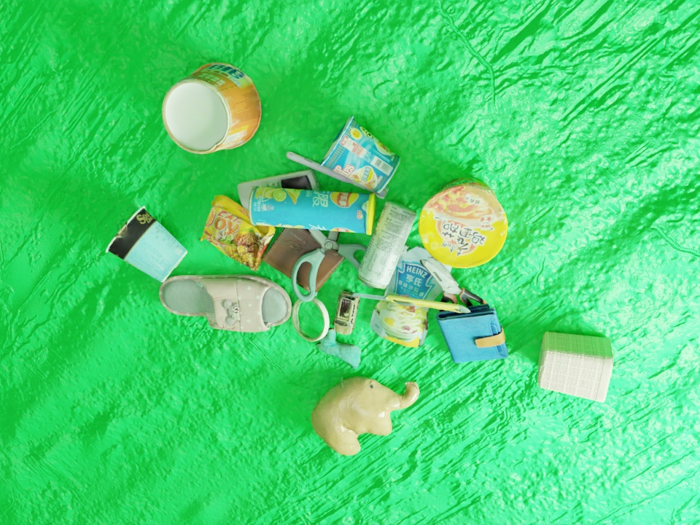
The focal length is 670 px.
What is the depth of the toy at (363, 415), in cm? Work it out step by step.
Edge pixels: (318, 401), (416, 400)
Real size ~ 19.0 cm
Apparent size = sqrt((416 - 318)**2 + (401 - 400)**2) = 98 px
Distance from the camera = focal length * real size / apparent size = 670 * 19.0 / 98 = 129.9 cm
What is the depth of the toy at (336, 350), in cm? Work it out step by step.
Edge pixels: (322, 338), (358, 366)
Real size ~ 8.7 cm
Apparent size = sqrt((358 - 322)**2 + (366 - 338)**2) = 46 px
Distance from the camera = focal length * real size / apparent size = 670 * 8.7 / 46 = 126.7 cm
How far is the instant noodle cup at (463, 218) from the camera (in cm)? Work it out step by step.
Edge pixels: (418, 223), (508, 223)
Real size ~ 14.6 cm
Apparent size = 508 - 418 = 90 px
Distance from the camera = focal length * real size / apparent size = 670 * 14.6 / 90 = 108.7 cm
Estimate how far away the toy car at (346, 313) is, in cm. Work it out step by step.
Edge pixels: (350, 291), (342, 334)
Real size ~ 8.2 cm
Apparent size = sqrt((350 - 342)**2 + (334 - 291)**2) = 44 px
Distance from the camera = focal length * real size / apparent size = 670 * 8.2 / 44 = 124.9 cm
